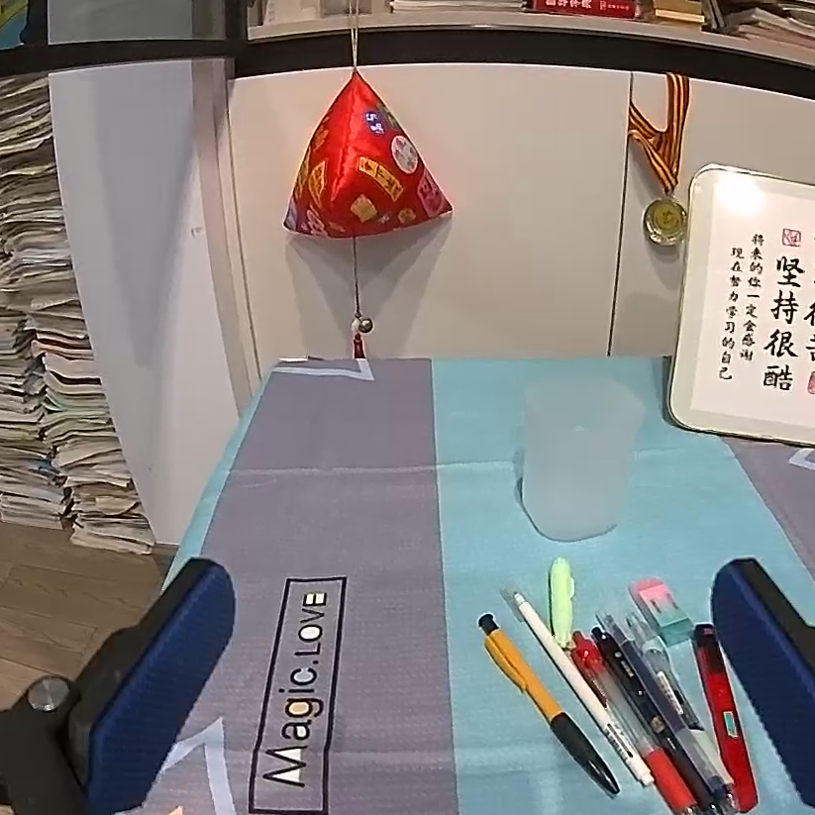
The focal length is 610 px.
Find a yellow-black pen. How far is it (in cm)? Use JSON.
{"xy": [546, 702], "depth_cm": 28.8}
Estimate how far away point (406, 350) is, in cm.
86.3
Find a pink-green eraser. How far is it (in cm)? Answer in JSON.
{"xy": [660, 603], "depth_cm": 34.2}
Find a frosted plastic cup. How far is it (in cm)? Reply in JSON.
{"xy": [575, 458], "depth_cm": 37.1}
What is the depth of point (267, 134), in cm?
70.0
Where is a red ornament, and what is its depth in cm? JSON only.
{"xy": [365, 170], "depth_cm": 60.7}
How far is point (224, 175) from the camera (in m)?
0.722
